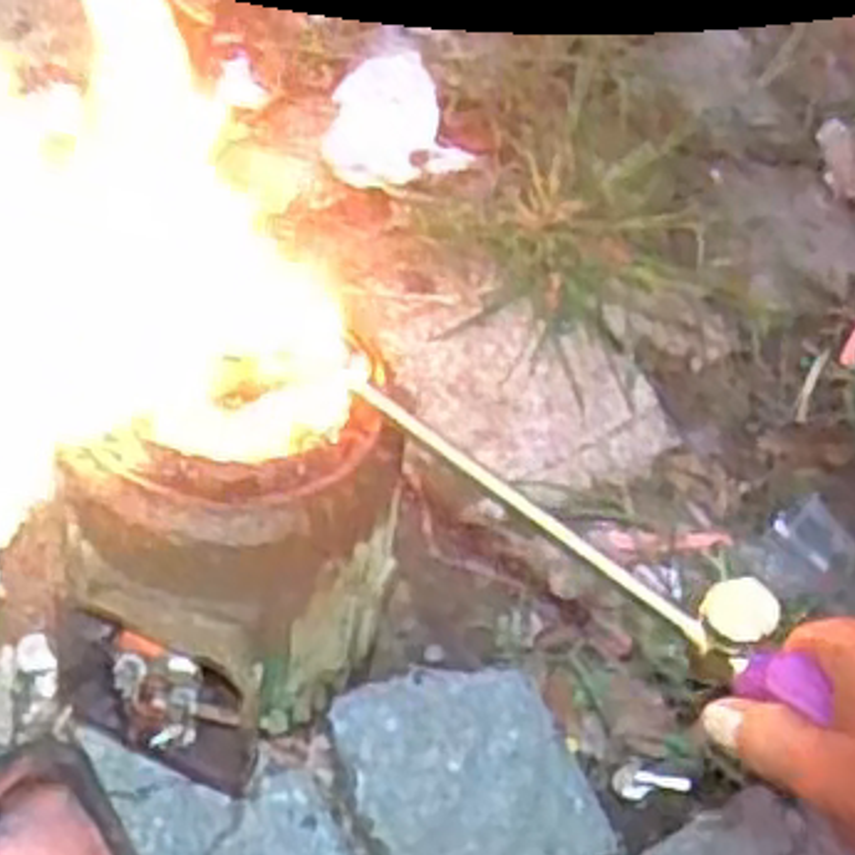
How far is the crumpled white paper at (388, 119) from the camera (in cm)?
111.4
